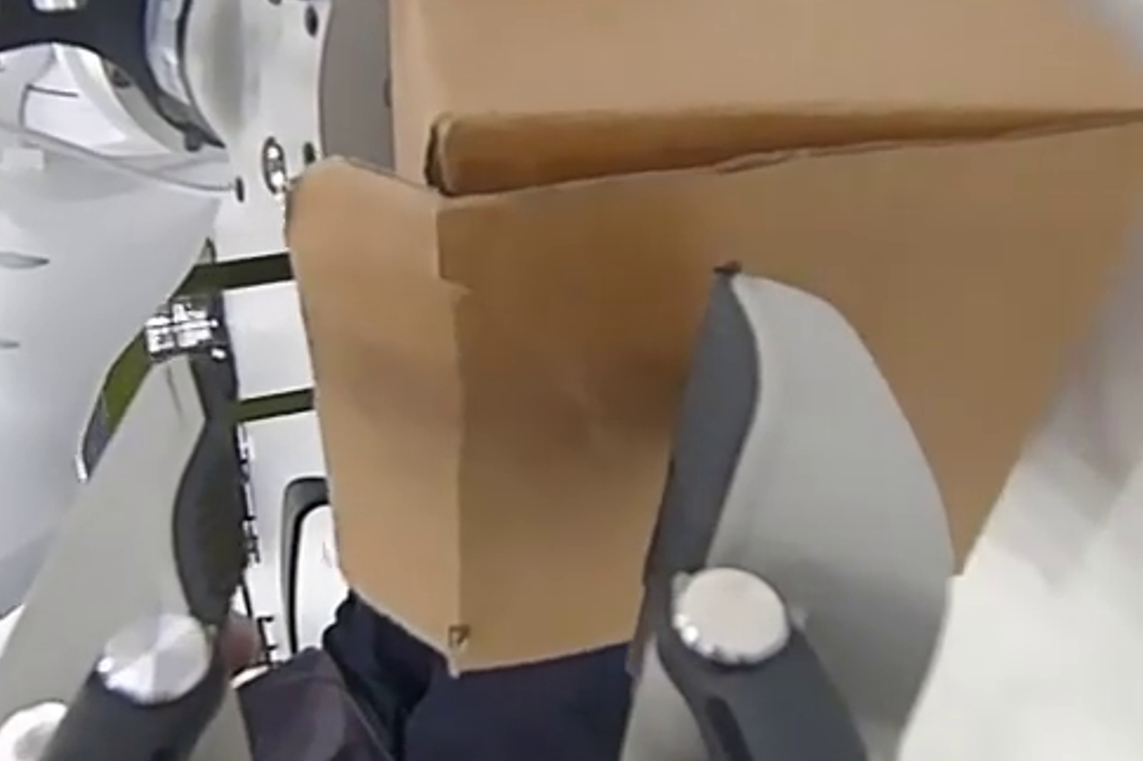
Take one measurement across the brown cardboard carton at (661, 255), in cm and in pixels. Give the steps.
Actual size ≈ 9.9 cm
Edge pixels: (296, 265), (1125, 243)
Size in pixels = sqrt((1125 - 296)^2 + (265 - 243)^2) = 829 px
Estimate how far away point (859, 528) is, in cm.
9.3
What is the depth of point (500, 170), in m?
0.115
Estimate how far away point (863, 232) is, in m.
0.123
